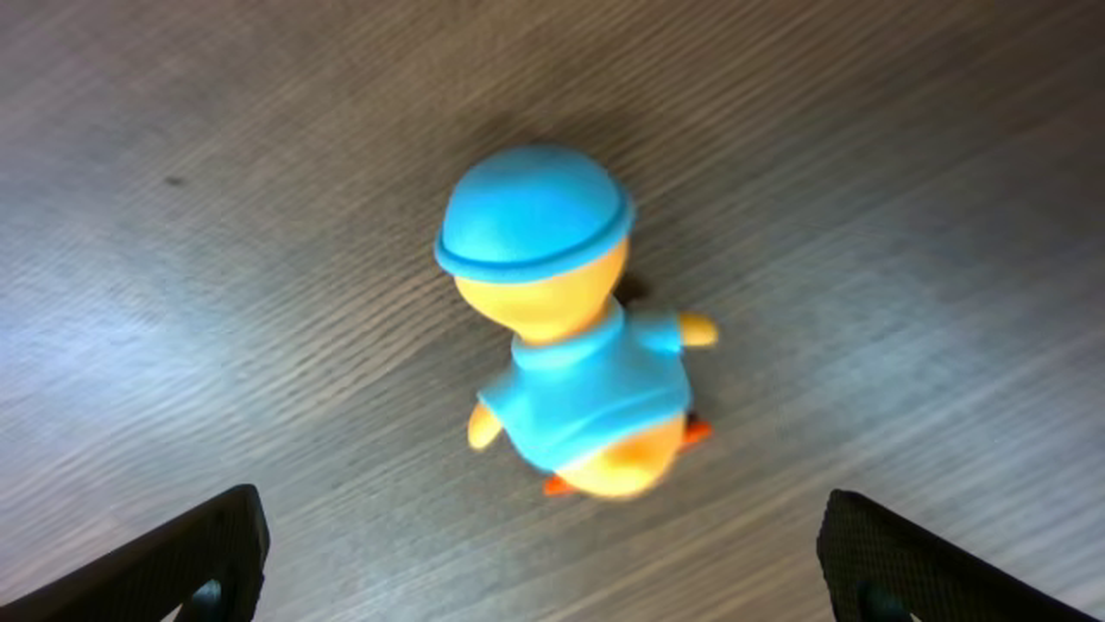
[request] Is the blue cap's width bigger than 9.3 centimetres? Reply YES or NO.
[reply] NO
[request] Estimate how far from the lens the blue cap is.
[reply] 13.8 centimetres
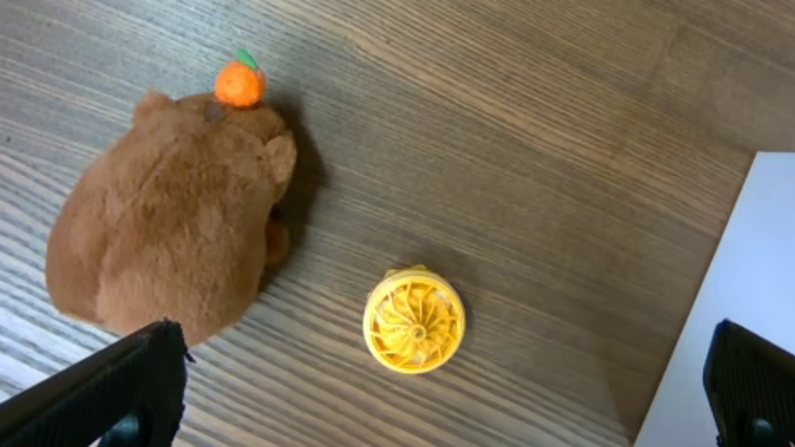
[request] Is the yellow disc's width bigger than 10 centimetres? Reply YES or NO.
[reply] NO
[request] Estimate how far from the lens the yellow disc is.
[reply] 26.9 centimetres
